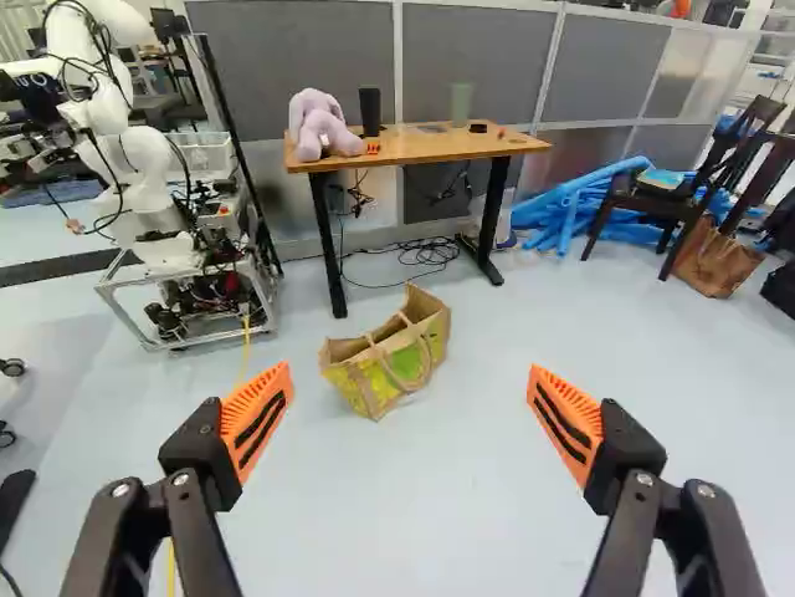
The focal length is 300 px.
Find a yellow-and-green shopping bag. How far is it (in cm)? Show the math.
Pixel: (374, 379)
Endpoints: (338, 389), (448, 308)
Apparent size = √((448 − 338)² + (389 − 308)²) = 137 px
Real size ≈ 46.6 cm
Distance = focal length × real size / apparent size = 300 × 46.6 / 137 = 102.0 cm
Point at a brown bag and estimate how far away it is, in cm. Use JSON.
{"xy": [714, 261], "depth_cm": 153.2}
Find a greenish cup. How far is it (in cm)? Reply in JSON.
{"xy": [460, 102], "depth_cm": 142.2}
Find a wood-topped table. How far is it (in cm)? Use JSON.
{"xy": [447, 152], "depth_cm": 111.5}
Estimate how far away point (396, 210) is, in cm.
184.9
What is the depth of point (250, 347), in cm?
130.2
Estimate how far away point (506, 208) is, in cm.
208.3
